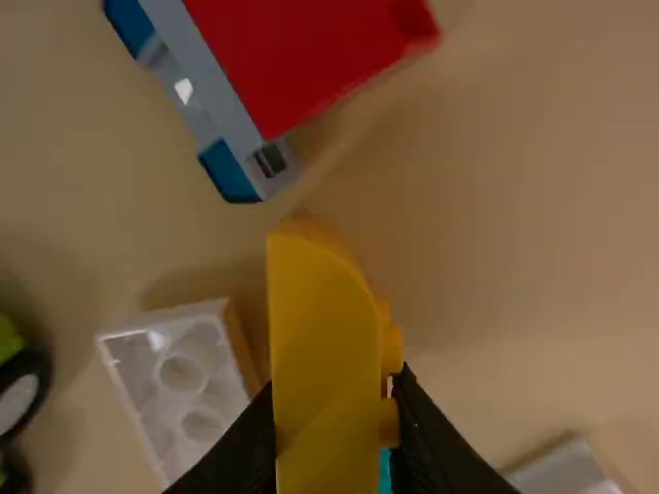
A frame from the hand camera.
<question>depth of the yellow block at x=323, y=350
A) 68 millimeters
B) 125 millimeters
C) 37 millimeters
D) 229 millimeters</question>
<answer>A) 68 millimeters</answer>
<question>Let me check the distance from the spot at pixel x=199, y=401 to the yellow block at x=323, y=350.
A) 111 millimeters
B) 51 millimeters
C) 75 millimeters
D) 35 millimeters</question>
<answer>B) 51 millimeters</answer>
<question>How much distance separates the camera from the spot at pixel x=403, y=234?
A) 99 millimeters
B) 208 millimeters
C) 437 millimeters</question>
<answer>A) 99 millimeters</answer>
